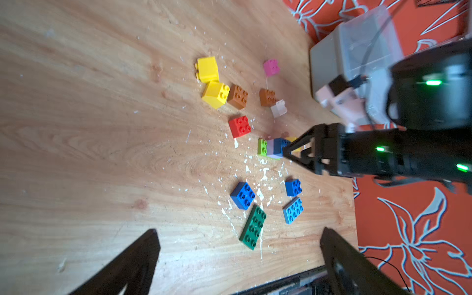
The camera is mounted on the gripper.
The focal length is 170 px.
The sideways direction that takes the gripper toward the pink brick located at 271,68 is right.
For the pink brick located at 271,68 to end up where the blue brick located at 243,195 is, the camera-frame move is 7 cm left, 25 cm down and 11 cm back.
